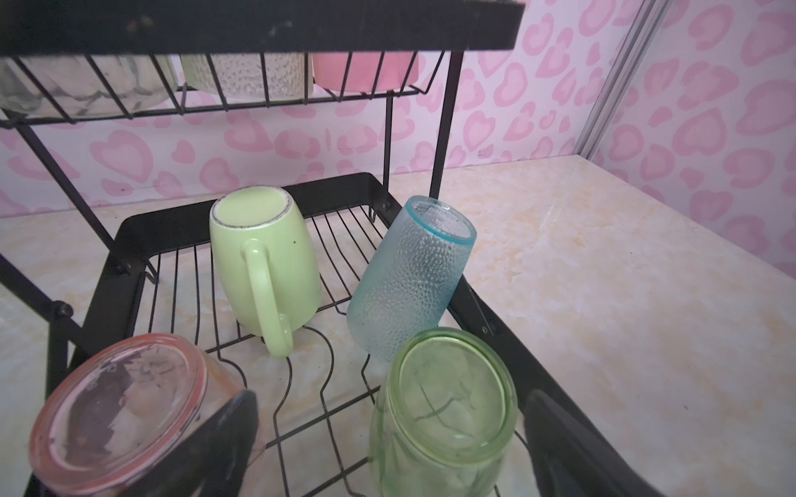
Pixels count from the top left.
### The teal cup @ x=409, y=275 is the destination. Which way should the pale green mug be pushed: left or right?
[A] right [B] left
A

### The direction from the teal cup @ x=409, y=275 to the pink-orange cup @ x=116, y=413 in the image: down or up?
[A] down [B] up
A

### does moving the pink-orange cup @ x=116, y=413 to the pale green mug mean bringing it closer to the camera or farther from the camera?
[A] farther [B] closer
A

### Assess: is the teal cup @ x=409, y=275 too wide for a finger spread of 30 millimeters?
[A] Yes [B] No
A

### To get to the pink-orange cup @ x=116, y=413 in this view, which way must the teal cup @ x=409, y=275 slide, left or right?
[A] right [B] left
B

